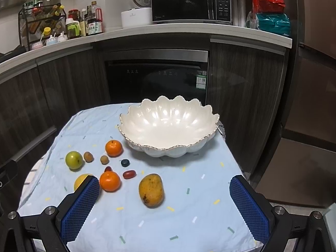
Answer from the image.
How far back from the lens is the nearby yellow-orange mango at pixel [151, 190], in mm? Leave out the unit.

278

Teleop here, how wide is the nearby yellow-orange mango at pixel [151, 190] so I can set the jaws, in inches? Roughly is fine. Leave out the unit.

2

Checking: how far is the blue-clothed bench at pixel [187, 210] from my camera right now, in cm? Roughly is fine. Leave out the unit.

27

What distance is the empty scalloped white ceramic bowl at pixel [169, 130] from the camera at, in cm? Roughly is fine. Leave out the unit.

50

